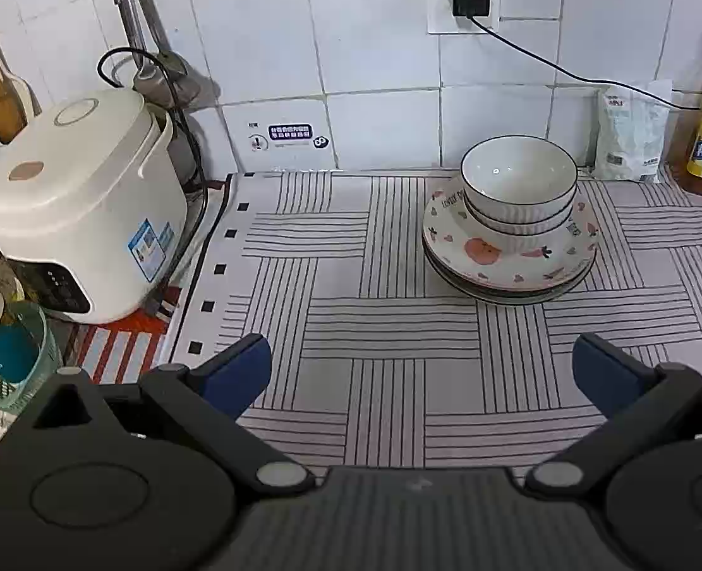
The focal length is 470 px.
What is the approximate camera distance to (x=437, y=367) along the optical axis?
47.6 cm

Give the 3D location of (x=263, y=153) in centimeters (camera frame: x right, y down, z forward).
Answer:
(-11.9, -17.3, 60.5)

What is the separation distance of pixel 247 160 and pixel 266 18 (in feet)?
0.644

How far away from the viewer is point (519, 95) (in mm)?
515

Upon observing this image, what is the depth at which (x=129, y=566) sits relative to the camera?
4.7cm

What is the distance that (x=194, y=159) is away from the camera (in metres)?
0.612

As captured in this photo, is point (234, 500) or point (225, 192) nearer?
point (234, 500)

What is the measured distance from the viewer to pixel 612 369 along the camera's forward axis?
111 mm

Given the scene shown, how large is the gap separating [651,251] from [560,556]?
1.931ft

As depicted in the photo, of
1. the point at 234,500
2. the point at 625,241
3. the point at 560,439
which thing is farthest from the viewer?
the point at 625,241

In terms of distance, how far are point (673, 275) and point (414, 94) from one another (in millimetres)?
391

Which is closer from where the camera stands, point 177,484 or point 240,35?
point 177,484

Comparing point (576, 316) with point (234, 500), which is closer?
point (234, 500)

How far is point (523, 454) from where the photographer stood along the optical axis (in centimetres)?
38.6

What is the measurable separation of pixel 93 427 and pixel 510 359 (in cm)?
44.2

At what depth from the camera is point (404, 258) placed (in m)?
0.572

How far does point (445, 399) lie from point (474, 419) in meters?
0.037

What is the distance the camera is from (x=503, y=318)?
0.497 meters

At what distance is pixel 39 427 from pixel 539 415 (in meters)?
0.420

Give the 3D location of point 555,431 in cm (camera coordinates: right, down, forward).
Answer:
(18.4, 13.8, 39.2)

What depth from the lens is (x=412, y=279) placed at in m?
0.552

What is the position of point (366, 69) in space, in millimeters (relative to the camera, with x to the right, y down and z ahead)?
(12, -252, 514)

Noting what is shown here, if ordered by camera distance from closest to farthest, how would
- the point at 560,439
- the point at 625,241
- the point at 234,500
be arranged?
1. the point at 234,500
2. the point at 560,439
3. the point at 625,241
